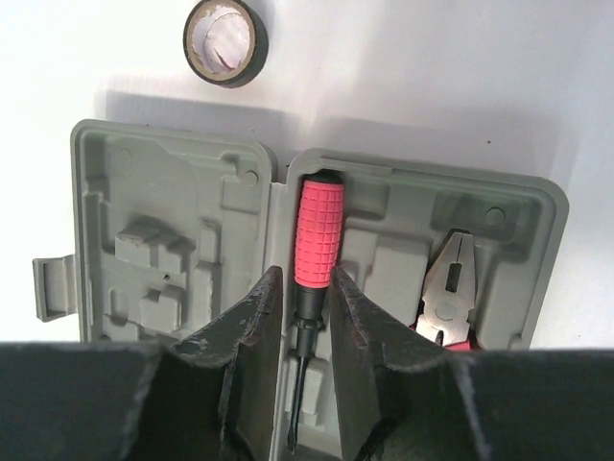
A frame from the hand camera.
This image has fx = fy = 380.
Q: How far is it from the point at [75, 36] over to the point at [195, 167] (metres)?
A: Approx. 0.109 metres
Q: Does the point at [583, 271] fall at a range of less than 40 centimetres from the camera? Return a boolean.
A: True
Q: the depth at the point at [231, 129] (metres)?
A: Approx. 0.207 metres
